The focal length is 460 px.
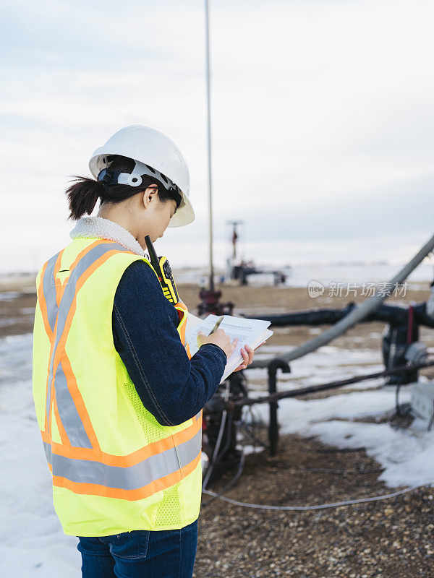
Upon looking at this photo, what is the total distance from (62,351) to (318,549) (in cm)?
243

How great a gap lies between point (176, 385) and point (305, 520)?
2596 mm

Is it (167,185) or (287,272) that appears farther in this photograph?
(287,272)

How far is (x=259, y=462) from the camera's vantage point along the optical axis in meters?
4.51

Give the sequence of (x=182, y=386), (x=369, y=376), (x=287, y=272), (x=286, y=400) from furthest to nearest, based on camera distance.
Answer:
1. (x=287, y=272)
2. (x=286, y=400)
3. (x=369, y=376)
4. (x=182, y=386)

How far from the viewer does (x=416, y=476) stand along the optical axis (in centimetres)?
349

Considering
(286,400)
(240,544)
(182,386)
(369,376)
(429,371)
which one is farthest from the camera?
(429,371)

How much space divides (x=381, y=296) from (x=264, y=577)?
3.00 metres

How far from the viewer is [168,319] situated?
1.21 metres

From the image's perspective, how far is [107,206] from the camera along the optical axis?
1407 mm

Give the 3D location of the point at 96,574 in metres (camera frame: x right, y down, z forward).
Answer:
(-0.40, 0.94, 1.50)

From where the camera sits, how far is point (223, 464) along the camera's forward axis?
4.31 meters

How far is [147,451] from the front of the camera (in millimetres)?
1292

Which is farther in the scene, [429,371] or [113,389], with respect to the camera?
[429,371]

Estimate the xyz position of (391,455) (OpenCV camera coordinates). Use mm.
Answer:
(1551, 1481, 4059)

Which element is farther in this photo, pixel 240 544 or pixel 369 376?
pixel 369 376

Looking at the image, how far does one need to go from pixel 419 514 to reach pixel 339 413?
2.63 meters

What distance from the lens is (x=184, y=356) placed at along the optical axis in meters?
1.23

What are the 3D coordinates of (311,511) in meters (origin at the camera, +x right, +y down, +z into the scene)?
(0.70, 1.64, 3.38)

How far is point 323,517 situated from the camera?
3232 millimetres

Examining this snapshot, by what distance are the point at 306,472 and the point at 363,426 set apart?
1.13m

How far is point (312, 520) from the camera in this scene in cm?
324

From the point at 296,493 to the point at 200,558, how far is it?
40.0 inches
